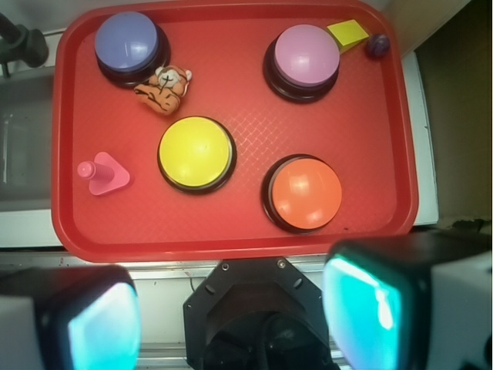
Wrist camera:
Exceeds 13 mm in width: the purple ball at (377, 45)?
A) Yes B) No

A) Yes

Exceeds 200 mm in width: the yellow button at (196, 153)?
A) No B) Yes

A) No

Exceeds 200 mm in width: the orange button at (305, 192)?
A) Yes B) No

B) No

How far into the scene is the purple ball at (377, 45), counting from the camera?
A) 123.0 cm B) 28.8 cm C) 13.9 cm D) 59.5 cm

B) 28.8 cm

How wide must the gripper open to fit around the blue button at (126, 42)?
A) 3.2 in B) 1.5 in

A) 3.2 in

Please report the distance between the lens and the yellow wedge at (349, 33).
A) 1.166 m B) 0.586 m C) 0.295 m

C) 0.295 m

